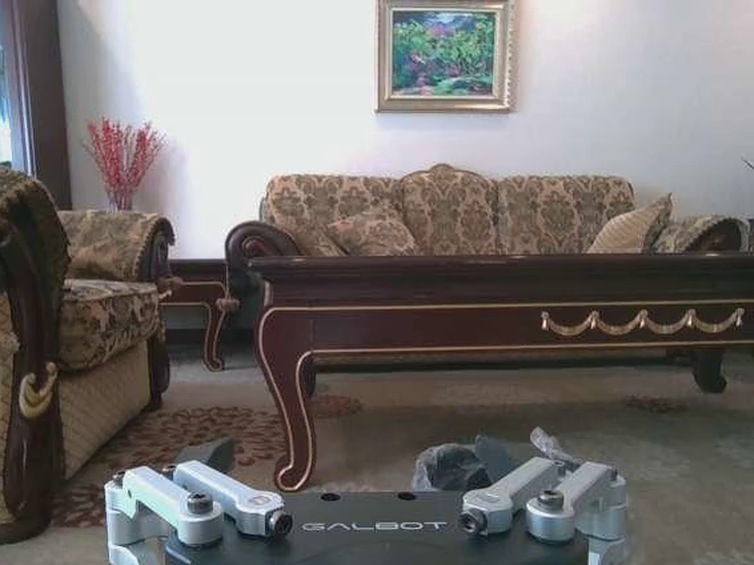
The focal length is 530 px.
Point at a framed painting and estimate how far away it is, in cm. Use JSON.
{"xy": [445, 55], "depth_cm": 301.6}
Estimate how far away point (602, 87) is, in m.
3.08
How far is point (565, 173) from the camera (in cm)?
314.0
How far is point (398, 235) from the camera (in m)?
2.65
